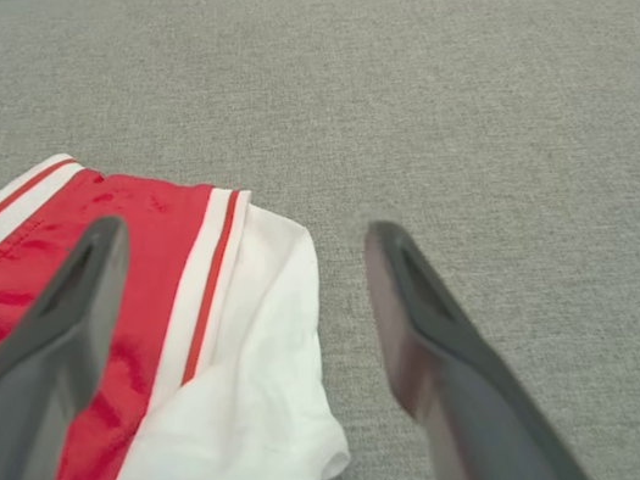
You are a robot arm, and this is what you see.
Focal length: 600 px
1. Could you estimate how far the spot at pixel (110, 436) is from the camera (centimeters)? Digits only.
18.3
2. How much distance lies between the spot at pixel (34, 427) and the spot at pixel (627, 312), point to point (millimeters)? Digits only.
212
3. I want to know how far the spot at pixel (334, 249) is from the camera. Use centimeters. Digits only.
23.8
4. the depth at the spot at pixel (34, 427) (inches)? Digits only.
2.6
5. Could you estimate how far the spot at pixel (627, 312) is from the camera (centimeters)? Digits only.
22.8
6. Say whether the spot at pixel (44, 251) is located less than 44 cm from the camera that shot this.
yes
